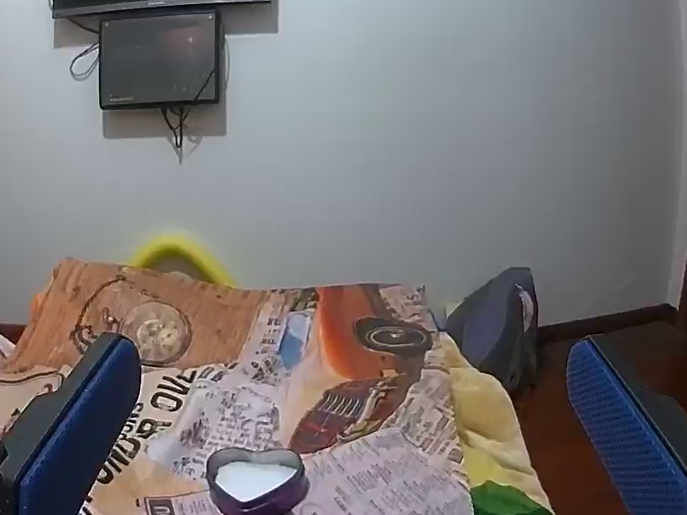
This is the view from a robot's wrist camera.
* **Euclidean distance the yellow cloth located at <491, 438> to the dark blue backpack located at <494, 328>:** 947 mm
